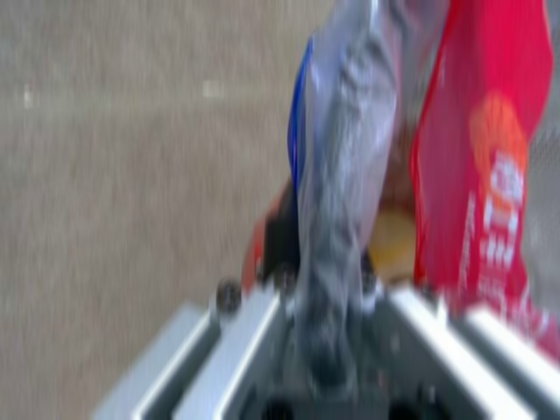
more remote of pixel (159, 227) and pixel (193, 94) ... Pixel (193, 94)
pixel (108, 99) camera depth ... 47 cm
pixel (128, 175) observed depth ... 44 cm
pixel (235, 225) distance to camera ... 47 cm
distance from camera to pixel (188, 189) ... 46 cm
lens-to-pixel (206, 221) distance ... 45 cm
